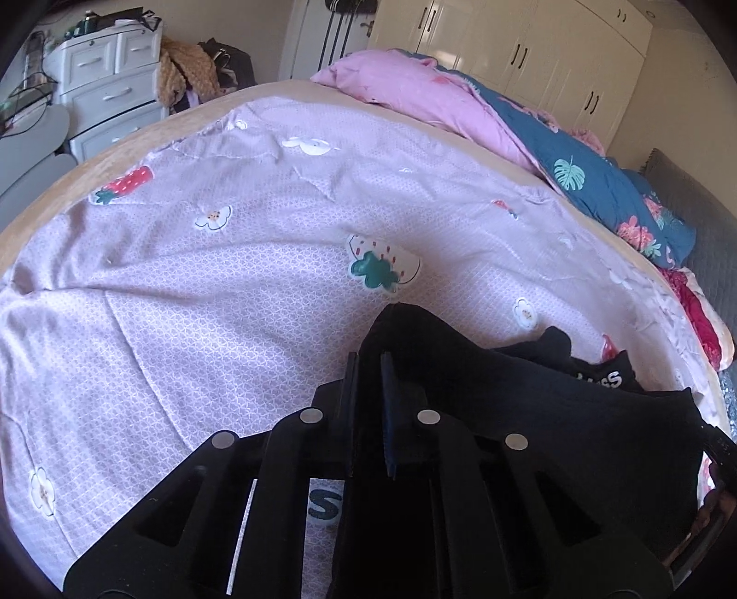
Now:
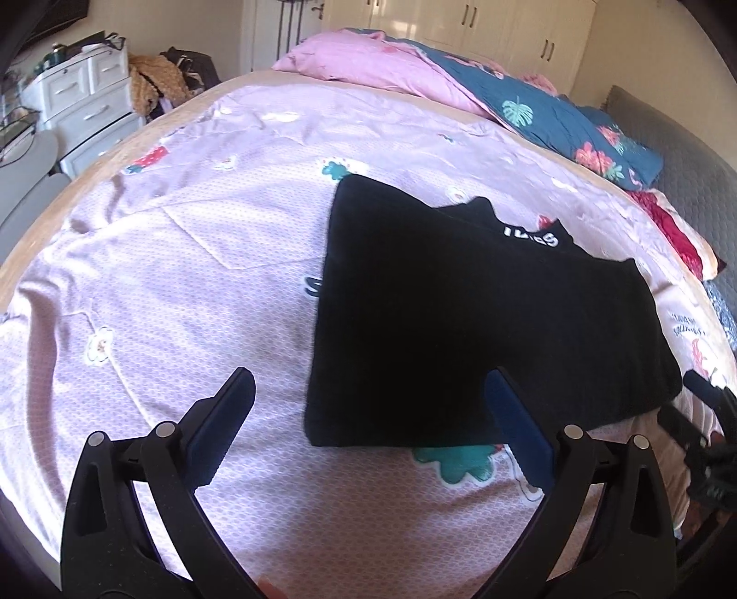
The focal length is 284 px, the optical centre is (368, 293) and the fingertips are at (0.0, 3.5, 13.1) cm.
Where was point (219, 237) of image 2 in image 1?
[178, 383]
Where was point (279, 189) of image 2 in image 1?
[281, 295]
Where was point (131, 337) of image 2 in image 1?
[74, 506]
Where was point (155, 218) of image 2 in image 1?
[95, 310]
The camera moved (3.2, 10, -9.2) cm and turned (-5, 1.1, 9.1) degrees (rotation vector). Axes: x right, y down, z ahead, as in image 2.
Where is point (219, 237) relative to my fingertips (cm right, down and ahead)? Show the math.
Same point in image 1: (178, 383)
Lens distortion: too large to triangulate
Estimated depth: about 21.5 cm
Right of the camera: about -12.7 cm
Down from the camera: about -4.7 cm
From the fingertips = (right, down, depth) - fingertips = (-12.7, -4.7, 21.5) - (0.0, 3.5, 13.1) = (-12.7, -8.2, 8.4) cm
If I closed now, would that point be between the fingertips? no
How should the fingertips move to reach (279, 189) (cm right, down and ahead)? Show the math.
Same point in image 1: (281, 295)
Lens distortion: too large to triangulate
Estimated depth: about 26.3 cm
Right of the camera: about -9.0 cm
Down from the camera: about -10.5 cm
From the fingertips = (right, down, depth) - fingertips = (-9.0, -10.5, 26.3) - (0.0, 3.5, 13.1) = (-9.0, -14.0, 13.2) cm
If I closed now, would that point be between the fingertips? no
